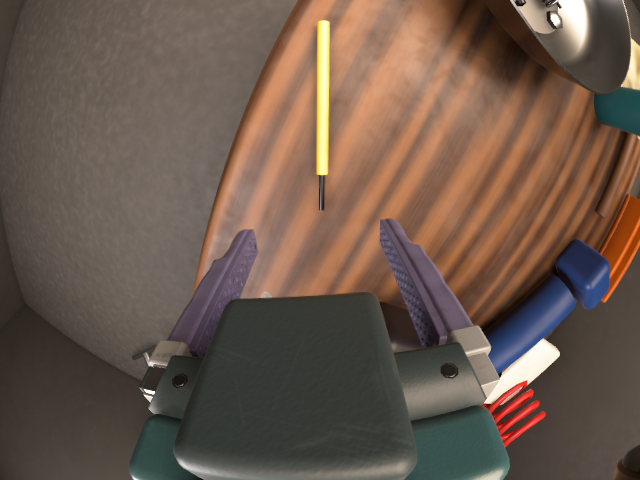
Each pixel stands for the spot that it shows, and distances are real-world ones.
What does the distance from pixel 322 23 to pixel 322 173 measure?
6.11 inches

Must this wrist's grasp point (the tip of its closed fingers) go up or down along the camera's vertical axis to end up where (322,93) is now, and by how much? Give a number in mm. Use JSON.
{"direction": "up", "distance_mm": 137}

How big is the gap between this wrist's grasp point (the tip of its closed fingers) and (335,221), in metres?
0.130

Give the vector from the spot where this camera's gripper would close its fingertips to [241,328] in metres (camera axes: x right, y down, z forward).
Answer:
(-0.012, 0.018, -0.126)

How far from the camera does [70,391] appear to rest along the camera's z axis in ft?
4.065

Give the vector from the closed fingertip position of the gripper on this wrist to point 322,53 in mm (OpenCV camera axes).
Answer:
(4, -174, 37)

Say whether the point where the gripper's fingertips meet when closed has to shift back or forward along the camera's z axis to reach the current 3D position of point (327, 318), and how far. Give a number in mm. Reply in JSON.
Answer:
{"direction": "back", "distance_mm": 125}

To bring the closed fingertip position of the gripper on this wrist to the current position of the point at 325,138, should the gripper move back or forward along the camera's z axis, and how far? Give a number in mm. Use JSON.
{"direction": "forward", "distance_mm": 76}

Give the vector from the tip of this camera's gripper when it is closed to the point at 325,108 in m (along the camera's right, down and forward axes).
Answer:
(0.007, -0.124, 0.063)

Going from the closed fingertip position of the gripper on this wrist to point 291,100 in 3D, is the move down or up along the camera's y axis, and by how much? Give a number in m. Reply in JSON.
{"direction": "up", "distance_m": 0.137}

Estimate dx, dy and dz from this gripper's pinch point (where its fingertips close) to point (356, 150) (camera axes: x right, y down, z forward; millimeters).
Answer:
(40, -90, 92)

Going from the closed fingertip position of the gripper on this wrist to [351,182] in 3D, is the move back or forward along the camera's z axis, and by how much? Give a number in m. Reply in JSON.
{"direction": "forward", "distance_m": 0.108}

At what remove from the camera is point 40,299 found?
1.404 meters

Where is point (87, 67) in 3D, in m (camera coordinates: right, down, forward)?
(-1.137, -0.844, 0.717)

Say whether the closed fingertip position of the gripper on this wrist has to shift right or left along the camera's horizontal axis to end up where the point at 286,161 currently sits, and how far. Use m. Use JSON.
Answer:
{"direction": "left", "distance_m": 0.033}

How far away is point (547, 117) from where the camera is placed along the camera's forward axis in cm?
22.8

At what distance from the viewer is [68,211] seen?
3.444 feet

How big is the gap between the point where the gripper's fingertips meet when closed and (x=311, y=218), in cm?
12.8
